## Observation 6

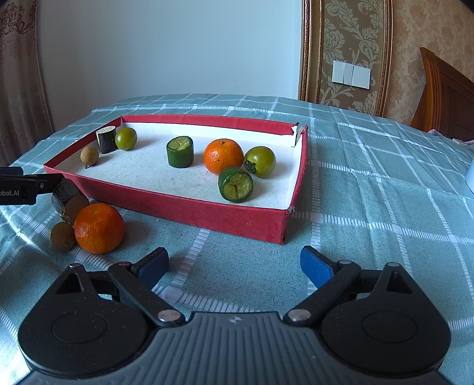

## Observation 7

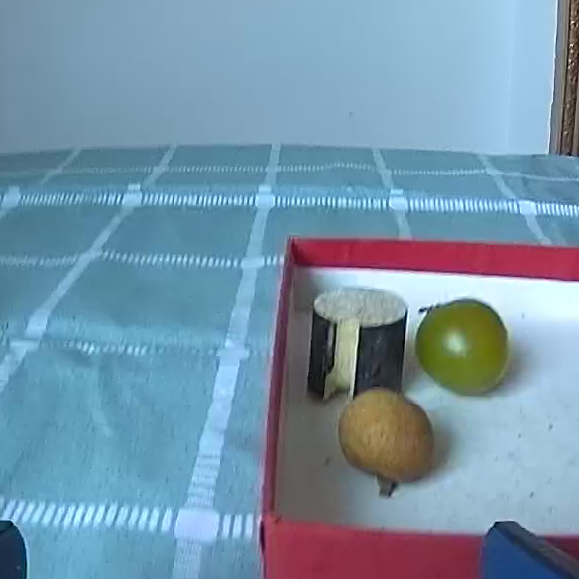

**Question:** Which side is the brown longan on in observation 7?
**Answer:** Right.

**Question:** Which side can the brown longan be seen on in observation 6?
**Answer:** Left.

